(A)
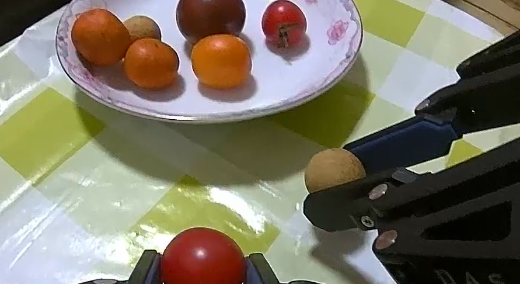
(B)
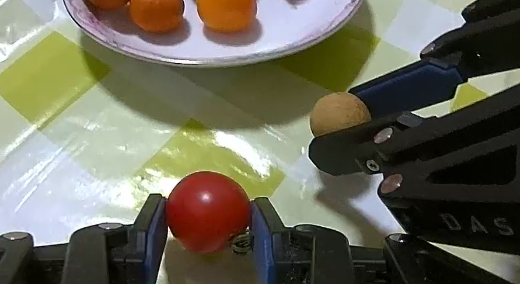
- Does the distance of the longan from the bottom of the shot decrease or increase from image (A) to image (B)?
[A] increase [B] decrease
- [A] increase
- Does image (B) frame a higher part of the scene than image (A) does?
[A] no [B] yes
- [A] no
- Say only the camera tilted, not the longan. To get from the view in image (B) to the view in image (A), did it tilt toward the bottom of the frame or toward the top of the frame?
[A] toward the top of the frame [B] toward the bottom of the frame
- [A] toward the top of the frame
